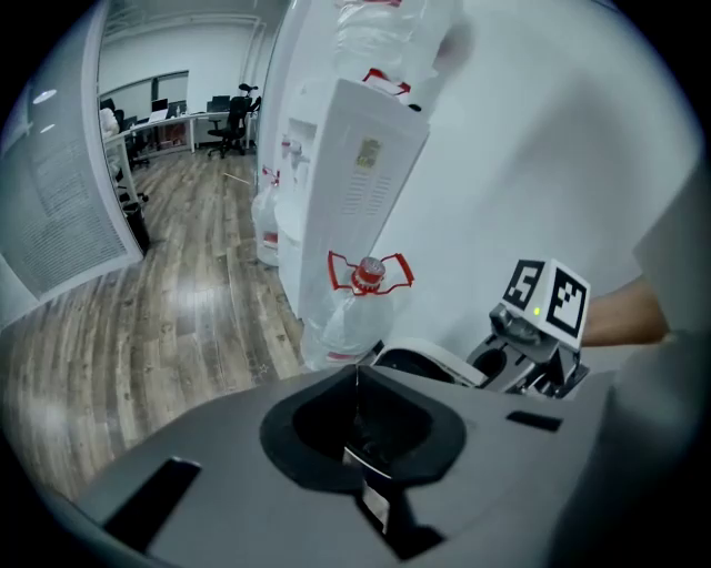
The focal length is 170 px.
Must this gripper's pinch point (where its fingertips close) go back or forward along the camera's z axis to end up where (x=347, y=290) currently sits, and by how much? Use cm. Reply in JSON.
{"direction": "forward", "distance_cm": 29.5}

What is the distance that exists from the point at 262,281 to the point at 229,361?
44.8 cm

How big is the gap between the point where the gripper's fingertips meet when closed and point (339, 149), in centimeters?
37.0

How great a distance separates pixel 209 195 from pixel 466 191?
2.029 metres

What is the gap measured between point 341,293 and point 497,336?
31.8cm

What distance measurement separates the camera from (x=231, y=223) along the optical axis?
1.075 metres

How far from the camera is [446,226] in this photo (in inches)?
15.36

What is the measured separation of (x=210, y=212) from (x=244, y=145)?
2.617m

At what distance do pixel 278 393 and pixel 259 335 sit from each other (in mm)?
759

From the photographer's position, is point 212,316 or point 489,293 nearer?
point 489,293

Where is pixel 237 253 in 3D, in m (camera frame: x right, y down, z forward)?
(-0.735, -0.189, 0.922)

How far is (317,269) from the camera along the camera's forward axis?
1.827ft

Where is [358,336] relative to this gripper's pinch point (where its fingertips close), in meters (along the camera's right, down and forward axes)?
(0.002, 0.084, 0.309)

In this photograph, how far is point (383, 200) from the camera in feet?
1.513

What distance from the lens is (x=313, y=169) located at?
11.72 inches

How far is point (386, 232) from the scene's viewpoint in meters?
0.565

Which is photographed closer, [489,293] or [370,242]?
[489,293]

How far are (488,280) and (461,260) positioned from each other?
0.268ft

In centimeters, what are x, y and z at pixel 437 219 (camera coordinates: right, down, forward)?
(22.0, -17.2, 40.5)

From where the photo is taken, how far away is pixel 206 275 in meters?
0.758

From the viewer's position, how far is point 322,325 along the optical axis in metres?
0.408

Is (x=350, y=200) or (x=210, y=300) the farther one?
(x=210, y=300)

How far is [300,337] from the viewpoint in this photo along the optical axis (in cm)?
74.1

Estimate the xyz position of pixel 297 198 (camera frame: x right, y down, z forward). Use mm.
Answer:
(-150, -224, 399)

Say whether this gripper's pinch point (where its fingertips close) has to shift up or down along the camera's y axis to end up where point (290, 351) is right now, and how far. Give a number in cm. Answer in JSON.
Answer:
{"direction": "down", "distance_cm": 24.8}

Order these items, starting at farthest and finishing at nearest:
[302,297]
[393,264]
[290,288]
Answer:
[290,288] → [302,297] → [393,264]

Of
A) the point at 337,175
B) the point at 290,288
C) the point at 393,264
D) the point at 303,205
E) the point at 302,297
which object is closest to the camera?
the point at 337,175
